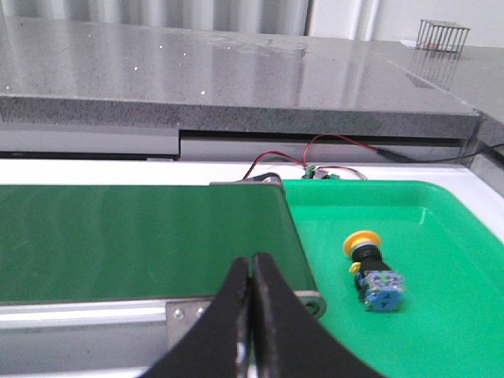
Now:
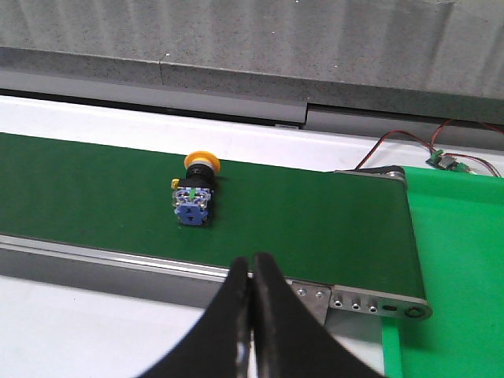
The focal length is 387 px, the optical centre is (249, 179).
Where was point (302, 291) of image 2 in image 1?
[179, 312]
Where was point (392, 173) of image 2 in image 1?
[269, 179]
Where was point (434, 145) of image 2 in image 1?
[307, 162]
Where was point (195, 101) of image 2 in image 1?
[48, 139]
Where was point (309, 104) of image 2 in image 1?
[180, 131]
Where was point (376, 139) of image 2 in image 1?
[252, 162]
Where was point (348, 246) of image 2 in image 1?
[229, 252]
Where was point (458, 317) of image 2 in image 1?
[357, 317]
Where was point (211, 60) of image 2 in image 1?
[63, 91]
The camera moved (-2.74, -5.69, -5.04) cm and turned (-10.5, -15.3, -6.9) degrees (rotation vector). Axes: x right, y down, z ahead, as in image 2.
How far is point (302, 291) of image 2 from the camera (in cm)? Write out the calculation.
Match in image 1: (179, 312)
Lens distortion: small
With the camera's turn undone = (179, 312) rotated by (10.5, 15.3, 6.9) degrees = (274, 232)
Shift in y = 232 - 291 = -59 px
Pixels from centre = 232 - 179 = 53 px
Depth = (focal length · move down - pixels from centre · move ahead) / shift = (387 · (-5.69) - 53 · (-5.04)) / (-59) = (-2202.03 - (-267.12)) / (-59) = -1934.91 / (-59) = 32.8 cm
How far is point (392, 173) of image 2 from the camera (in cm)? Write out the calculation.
Match in image 1: (269, 179)
Lens distortion: small
With the camera's turn undone = (269, 179) rotated by (10.5, 15.3, 6.9) degrees = (382, 114)
Shift in y = 114 - 173 = -59 px
Pixels from centre = 114 - 179 = -65 px
Depth = (focal length · move down - pixels from centre · move ahead) / shift = (387 · (-5.69) - (-65) · (-5.04)) / (-59) = (-2202.03 - 327.6) / (-59) = -2529.63 / (-59) = 42.9 cm
